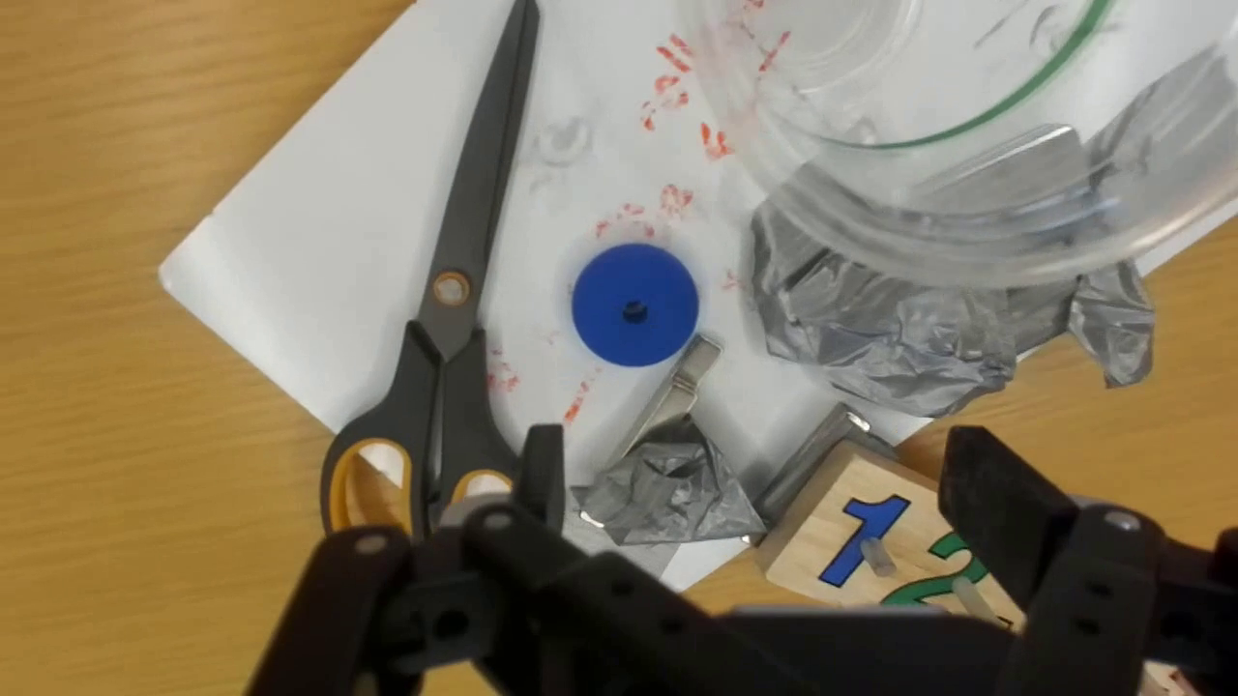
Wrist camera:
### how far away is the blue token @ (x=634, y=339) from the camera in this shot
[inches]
Looks like 8.3 inches.

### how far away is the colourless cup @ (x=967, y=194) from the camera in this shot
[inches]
Looks like 7.9 inches.

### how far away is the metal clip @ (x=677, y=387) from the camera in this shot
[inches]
Looks like 8.7 inches.

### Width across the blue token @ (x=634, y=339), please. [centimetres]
Probably around 3.7 centimetres.

